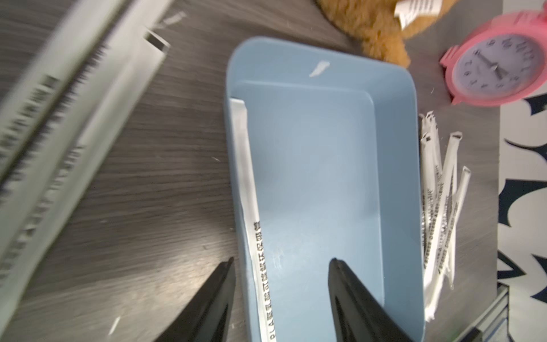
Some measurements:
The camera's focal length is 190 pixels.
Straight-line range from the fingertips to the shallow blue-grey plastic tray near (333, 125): 5.2 in.
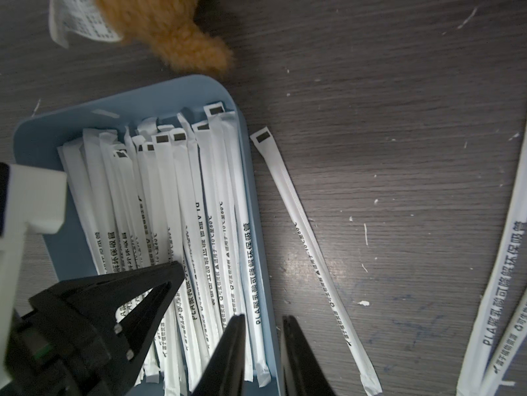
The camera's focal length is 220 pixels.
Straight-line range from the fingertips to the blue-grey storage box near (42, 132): 8.4 in.
